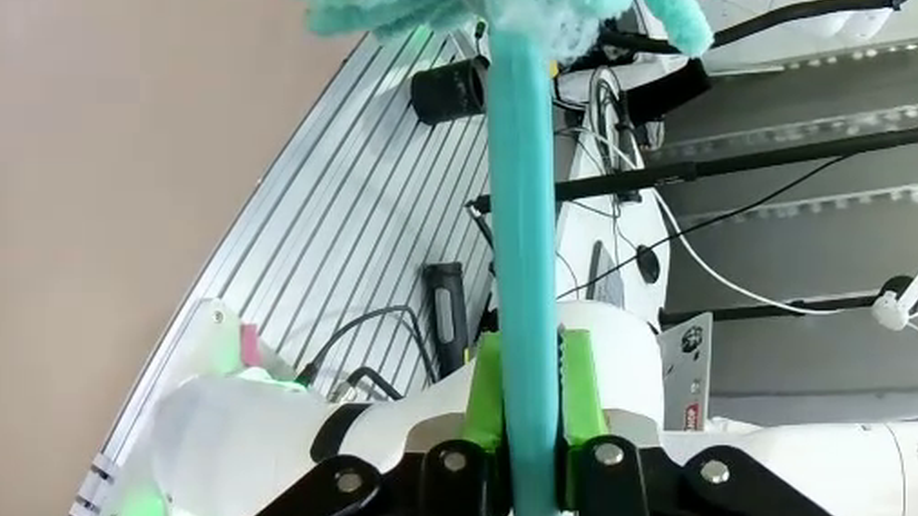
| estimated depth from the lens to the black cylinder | 90.2 cm |
